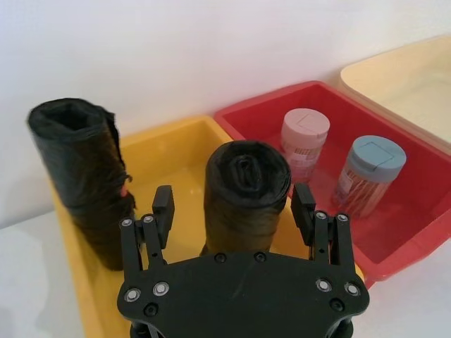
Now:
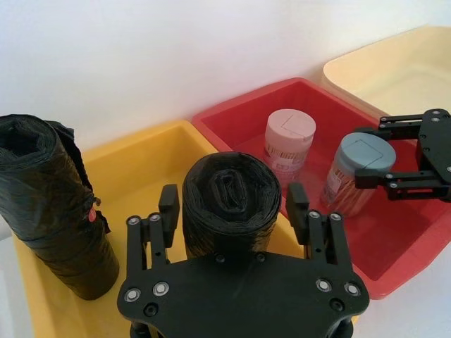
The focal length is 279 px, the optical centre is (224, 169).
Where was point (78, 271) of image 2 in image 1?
[108, 241]
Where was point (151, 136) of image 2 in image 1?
[175, 128]
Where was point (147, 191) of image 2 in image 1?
[169, 180]
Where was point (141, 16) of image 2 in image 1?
[174, 19]
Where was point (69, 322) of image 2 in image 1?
[98, 285]
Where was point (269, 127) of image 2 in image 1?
[285, 124]
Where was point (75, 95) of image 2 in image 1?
[112, 87]
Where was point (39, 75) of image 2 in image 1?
[84, 69]
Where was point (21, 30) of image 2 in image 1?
[74, 30]
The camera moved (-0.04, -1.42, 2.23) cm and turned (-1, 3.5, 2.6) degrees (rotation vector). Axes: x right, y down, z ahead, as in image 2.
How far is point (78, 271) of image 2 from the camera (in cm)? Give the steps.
In image 1: (108, 241)
Lens distortion: small
With the camera's turn undone = (108, 241) rotated by (1, -3.5, -2.6) degrees = (91, 243)
Parallax in y = 243 − 271 = -28 px
Pixels from centre = 243 − 169 = 74 px
Depth = (focal length × move down − pixels from centre × move ahead) ÷ parallax = (279 × (-1.42) − 74 × 2.23) ÷ (-28) = (-396.18 − 165.02) ÷ (-28) = -561.2 ÷ (-28) = 20.0 cm
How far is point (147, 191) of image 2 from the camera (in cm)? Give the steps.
In image 1: (169, 180)
Lens distortion: small
With the camera's turn undone = (169, 180) rotated by (1, -3.5, -2.6) degrees = (152, 178)
Parallax in y = 178 − 191 = -13 px
Pixels from centre = 178 − 169 = 9 px
Depth = (focal length × move down − pixels from centre × move ahead) ÷ parallax = (279 × (-1.42) − 9 × 2.23) ÷ (-13) = (-396.18 − 20.07) ÷ (-13) = -416.25 ÷ (-13) = 32.0 cm
